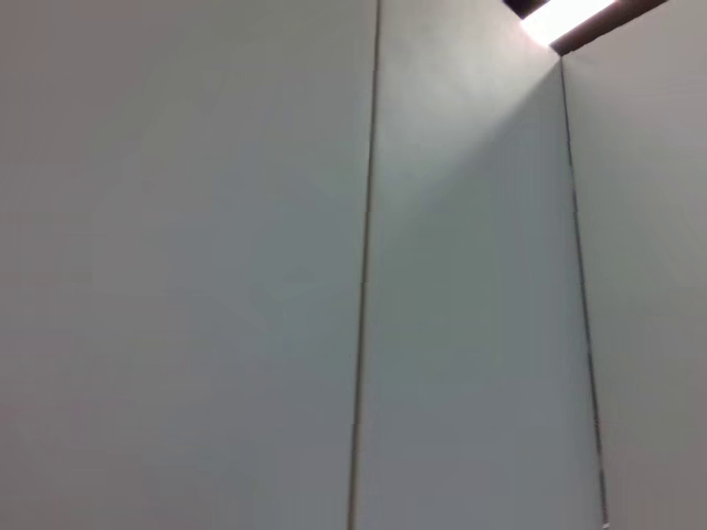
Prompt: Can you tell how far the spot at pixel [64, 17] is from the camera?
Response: approx. 0.48 m

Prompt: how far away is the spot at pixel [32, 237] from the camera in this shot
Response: approx. 0.42 m

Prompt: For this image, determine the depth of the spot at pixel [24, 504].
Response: approx. 0.37 m

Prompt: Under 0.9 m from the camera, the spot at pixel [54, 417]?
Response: yes

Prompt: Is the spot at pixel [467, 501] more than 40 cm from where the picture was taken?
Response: yes

